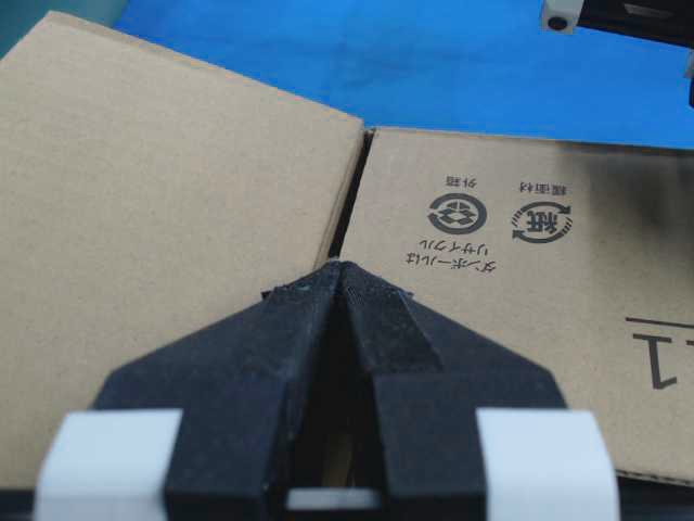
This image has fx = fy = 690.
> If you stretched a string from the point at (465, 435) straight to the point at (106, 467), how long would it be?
35 millimeters.
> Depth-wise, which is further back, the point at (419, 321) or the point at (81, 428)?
The point at (419, 321).
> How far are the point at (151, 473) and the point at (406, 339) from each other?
42 millimeters.
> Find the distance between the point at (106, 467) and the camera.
65 millimeters.
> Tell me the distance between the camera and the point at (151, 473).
65 millimeters.
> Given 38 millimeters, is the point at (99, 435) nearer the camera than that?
No.
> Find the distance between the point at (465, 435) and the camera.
69 millimeters.
